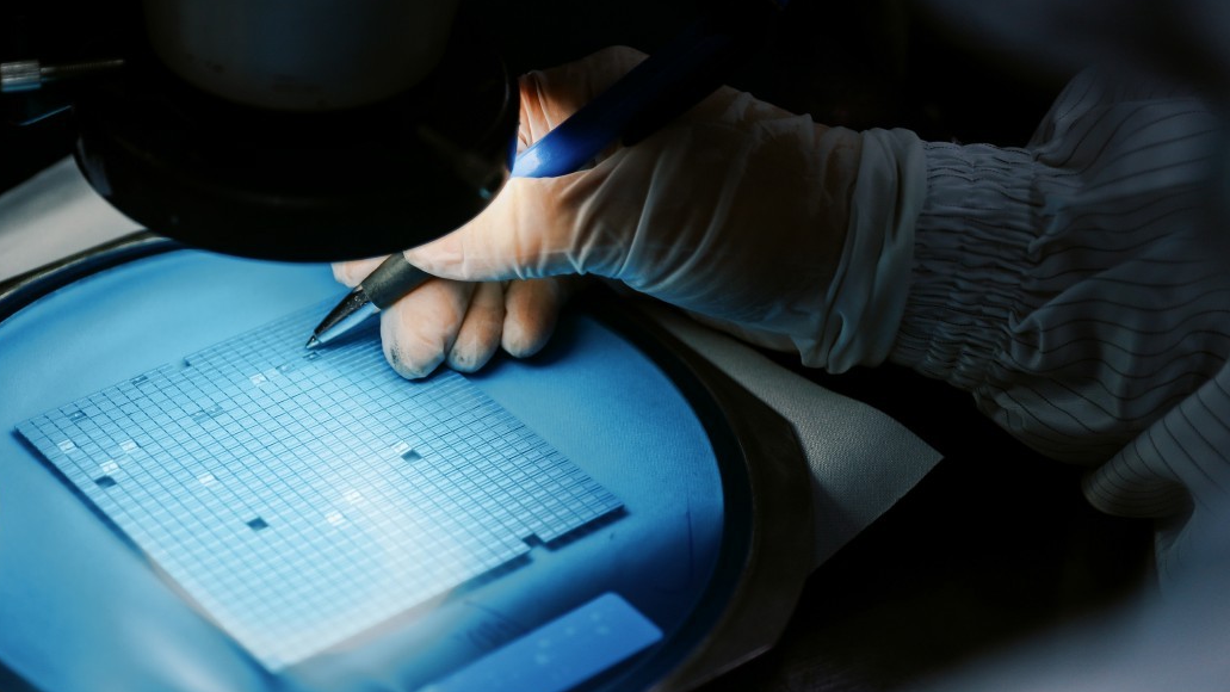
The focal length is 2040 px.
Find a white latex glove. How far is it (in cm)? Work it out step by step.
Location: (678, 230)
Endpoints: (334, 269), (919, 204)
Span in pixels = √((919 − 334)² + (269 − 204)²) = 589 px
Physical span ≈ 15.4 cm
Depth = focal length × physical span / span in pixels = 2040 × 15.4 / 589 = 53.3 cm
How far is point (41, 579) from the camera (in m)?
0.463
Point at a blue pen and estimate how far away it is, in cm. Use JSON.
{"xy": [600, 129], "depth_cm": 48.6}
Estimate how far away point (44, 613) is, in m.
0.455
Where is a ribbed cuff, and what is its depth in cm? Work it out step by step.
Location: (969, 261)
Endpoints: (946, 381), (993, 148)
Span in pixels = √((993 − 946)² + (381 − 148)²) = 238 px
Physical span ≈ 6.3 cm
Depth = focal length × physical span / span in pixels = 2040 × 6.3 / 238 = 54.0 cm
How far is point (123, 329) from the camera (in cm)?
53.8
